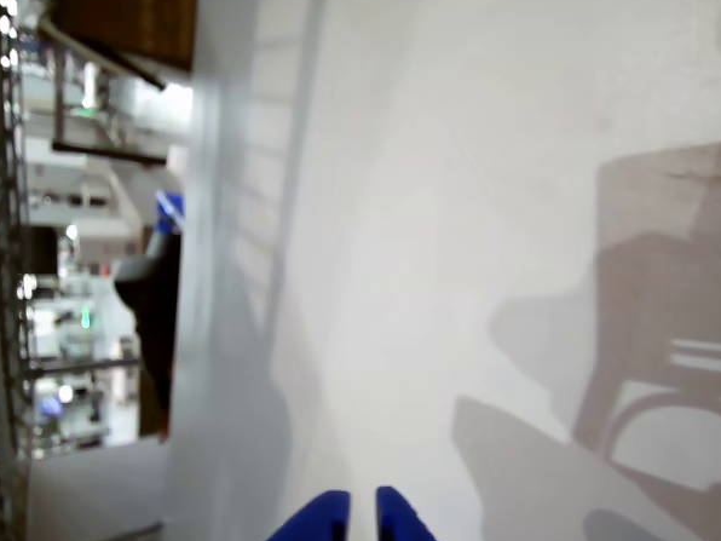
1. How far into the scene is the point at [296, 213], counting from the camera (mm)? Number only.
158
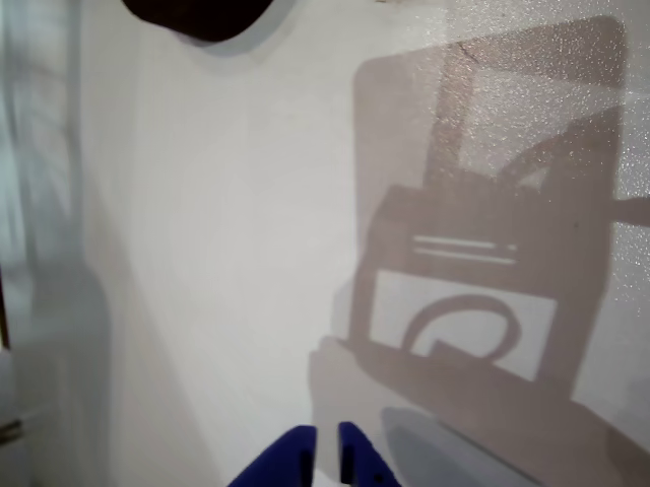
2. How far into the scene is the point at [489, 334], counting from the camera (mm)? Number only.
62
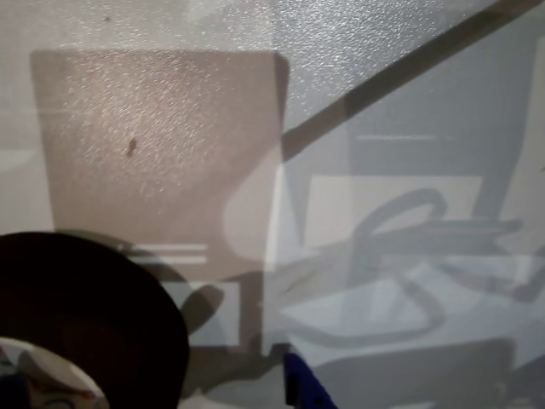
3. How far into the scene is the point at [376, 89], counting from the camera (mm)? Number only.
88
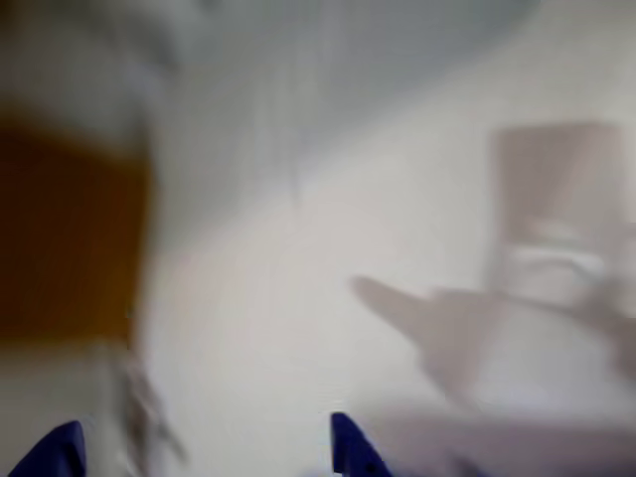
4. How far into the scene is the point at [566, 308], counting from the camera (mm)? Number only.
110
